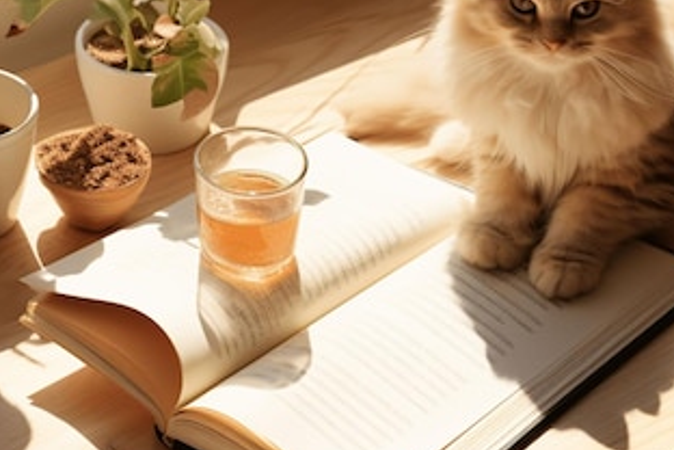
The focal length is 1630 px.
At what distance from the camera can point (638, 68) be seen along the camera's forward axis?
4.06ft

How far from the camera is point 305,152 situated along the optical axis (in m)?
1.30

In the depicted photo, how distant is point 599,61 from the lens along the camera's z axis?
4.09ft

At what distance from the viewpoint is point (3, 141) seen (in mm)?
1229

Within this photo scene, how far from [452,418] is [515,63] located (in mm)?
311

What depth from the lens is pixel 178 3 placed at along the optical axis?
1.37 meters

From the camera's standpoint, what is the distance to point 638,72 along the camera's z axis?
124cm

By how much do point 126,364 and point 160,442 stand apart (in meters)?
0.06

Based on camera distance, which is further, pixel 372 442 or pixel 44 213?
pixel 44 213

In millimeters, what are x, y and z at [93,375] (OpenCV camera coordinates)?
(-174, 108, 1166)

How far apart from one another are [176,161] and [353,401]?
1.15 feet

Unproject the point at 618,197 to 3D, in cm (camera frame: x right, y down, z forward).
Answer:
(22, -2, 127)

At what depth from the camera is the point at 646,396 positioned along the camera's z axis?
114 centimetres

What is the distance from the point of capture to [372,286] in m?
1.24

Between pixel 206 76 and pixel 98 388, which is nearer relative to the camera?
pixel 98 388

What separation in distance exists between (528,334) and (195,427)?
0.26m

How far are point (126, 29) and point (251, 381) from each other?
0.36 m

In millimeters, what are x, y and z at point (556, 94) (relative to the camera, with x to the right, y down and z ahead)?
(169, -101, 1260)

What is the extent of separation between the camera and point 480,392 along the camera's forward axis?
1.13 m

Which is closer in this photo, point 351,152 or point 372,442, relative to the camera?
point 372,442

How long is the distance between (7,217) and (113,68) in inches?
6.0
